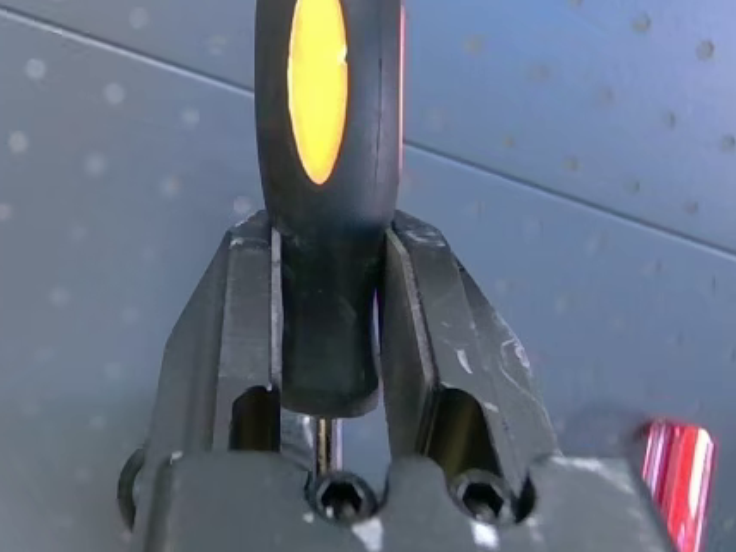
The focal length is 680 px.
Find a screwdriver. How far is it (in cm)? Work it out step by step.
Pixel: (325, 128)
Endpoints: (258, 149), (399, 149)
Span in the image = 399 − 258 = 141 px
Physical span ≈ 2.3 cm
Distance = focal length × physical span / span in the image = 680 × 2.3 / 141 = 11.1 cm
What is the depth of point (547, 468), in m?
0.065
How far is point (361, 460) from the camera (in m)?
0.254
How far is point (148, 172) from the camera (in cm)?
21.5
